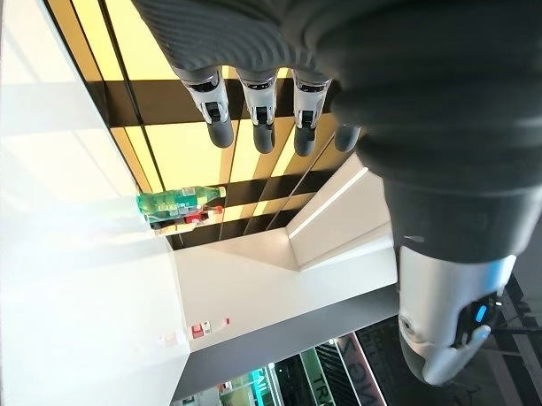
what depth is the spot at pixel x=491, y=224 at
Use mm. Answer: roughly 62 mm
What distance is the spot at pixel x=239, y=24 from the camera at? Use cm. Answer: roughly 7.2 cm
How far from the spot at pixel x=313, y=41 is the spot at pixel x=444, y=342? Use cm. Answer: roughly 10.2 cm
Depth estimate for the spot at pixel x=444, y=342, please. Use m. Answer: roughly 0.092 m
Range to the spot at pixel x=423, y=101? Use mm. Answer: roughly 53 mm
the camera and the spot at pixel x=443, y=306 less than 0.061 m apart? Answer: no
